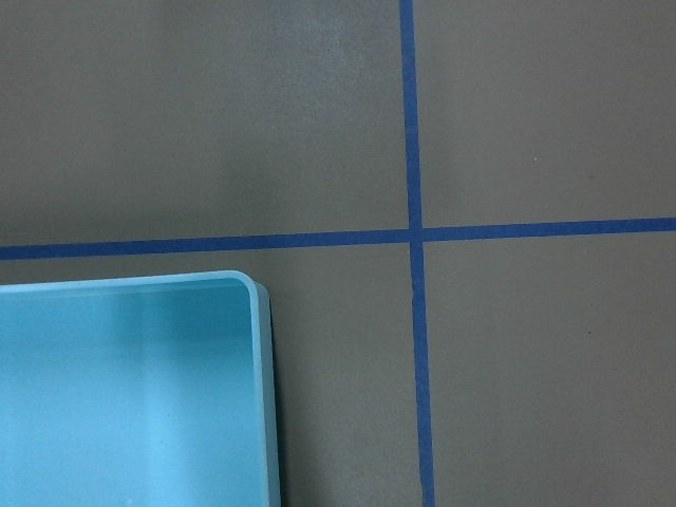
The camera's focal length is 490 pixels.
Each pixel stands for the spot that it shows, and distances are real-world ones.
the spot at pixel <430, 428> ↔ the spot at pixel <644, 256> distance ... 20.9 centimetres
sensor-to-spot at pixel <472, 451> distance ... 36.6 centimetres
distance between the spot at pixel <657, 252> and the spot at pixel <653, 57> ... 15.0 centimetres
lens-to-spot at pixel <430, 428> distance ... 36.7 centimetres
